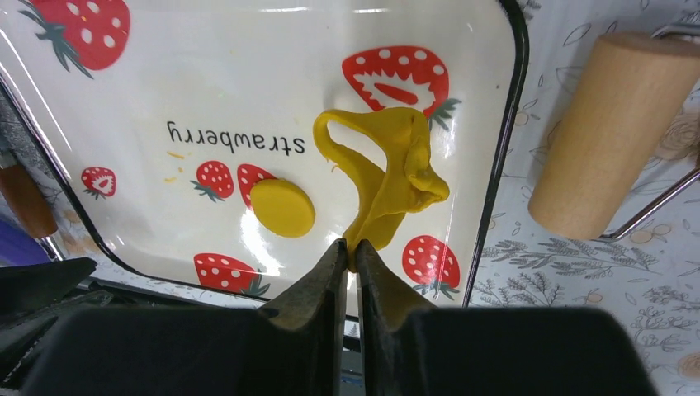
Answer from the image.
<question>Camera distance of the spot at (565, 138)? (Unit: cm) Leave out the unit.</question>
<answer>17.0</answer>
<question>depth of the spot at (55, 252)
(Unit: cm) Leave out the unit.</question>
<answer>40.6</answer>
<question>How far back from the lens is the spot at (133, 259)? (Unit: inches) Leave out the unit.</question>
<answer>14.4</answer>
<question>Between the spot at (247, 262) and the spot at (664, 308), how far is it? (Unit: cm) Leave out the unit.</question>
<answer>32.6</answer>
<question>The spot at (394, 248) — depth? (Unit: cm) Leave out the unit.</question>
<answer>27.2</answer>
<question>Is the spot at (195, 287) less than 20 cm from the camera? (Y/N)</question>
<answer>N</answer>
